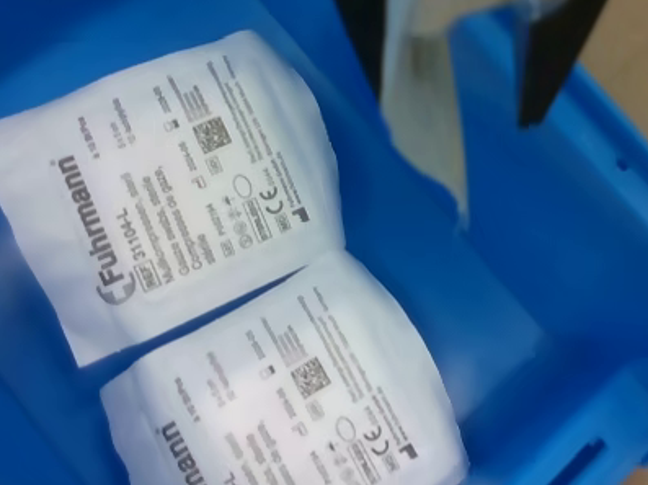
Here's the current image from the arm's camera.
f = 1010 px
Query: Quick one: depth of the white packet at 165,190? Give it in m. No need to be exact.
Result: I'd estimate 0.27 metres.
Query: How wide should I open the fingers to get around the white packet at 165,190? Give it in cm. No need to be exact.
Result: Around 8 centimetres across.
